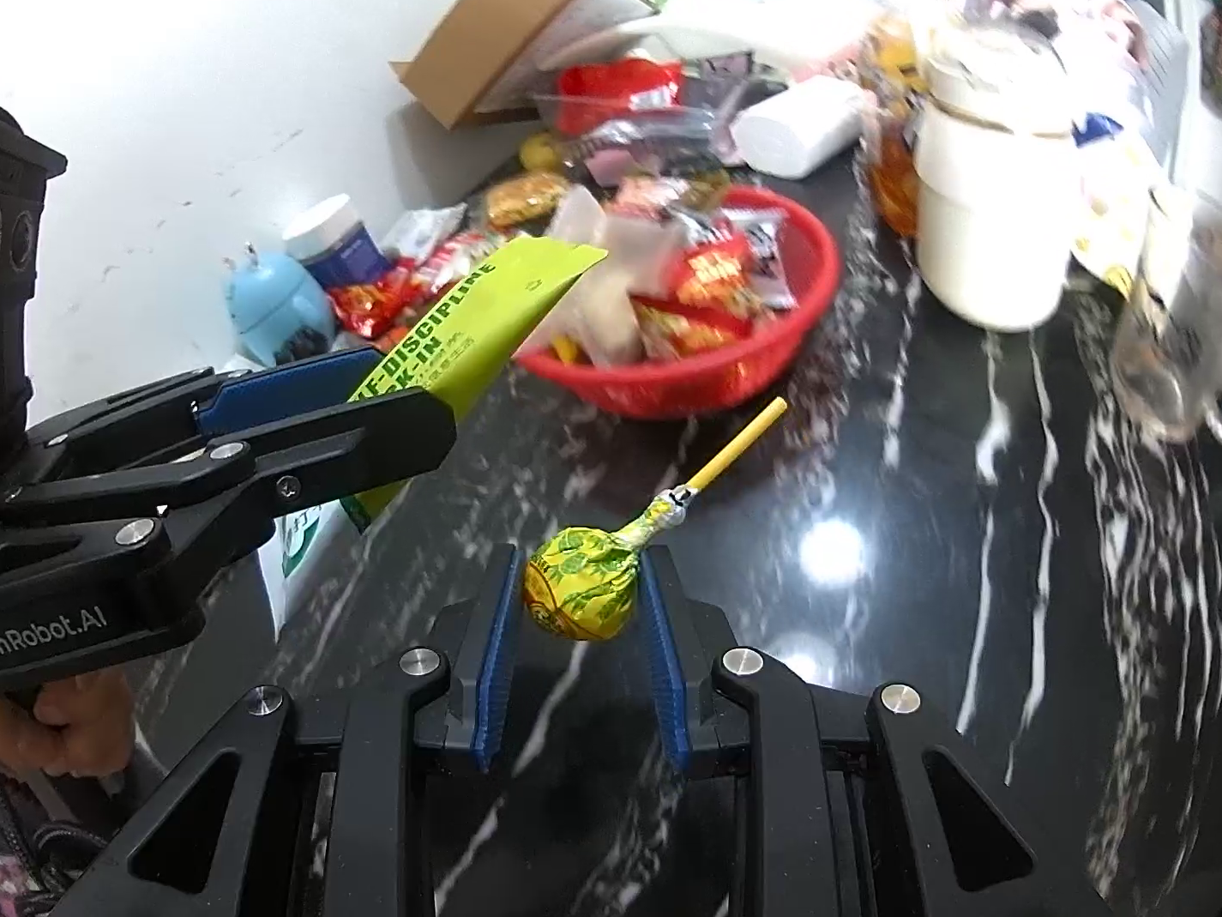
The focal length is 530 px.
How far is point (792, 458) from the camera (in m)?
0.23
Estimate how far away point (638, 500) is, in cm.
24.0
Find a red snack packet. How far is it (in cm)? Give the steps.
Location: (675, 329)
Endpoints: (640, 327), (741, 341)
Apparent size = sqrt((741 - 640)**2 + (341 - 327)**2) = 102 px
Real size ~ 4.2 cm
Distance from the camera = focal length * real size / apparent size = 530 * 4.2 / 102 = 21.8 cm
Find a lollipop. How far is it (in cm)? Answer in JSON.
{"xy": [580, 577], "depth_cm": 11.2}
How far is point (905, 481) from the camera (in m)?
0.20
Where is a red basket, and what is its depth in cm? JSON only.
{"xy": [718, 380], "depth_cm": 21.7}
